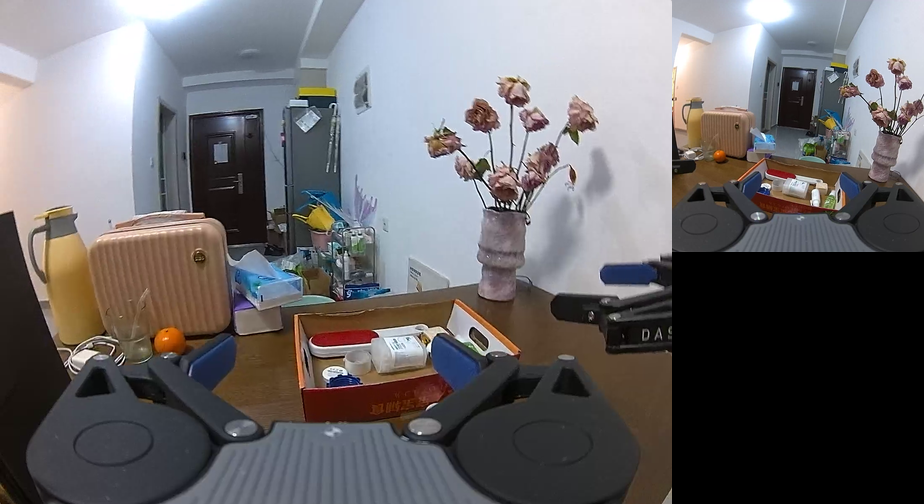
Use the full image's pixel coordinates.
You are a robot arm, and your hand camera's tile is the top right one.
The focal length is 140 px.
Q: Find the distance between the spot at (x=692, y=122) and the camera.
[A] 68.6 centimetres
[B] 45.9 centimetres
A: [A] 68.6 centimetres
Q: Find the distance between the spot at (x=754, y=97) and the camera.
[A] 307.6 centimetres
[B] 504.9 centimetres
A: [A] 307.6 centimetres
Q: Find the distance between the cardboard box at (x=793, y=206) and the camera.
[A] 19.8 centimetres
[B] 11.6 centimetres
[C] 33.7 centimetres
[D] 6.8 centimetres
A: [C] 33.7 centimetres
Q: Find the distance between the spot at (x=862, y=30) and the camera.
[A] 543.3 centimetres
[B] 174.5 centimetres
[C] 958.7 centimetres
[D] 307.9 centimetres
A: [B] 174.5 centimetres
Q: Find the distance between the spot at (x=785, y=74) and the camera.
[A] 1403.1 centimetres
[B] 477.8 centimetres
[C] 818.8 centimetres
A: [B] 477.8 centimetres
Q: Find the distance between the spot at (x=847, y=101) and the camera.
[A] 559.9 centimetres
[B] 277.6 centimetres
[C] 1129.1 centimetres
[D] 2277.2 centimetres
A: [B] 277.6 centimetres
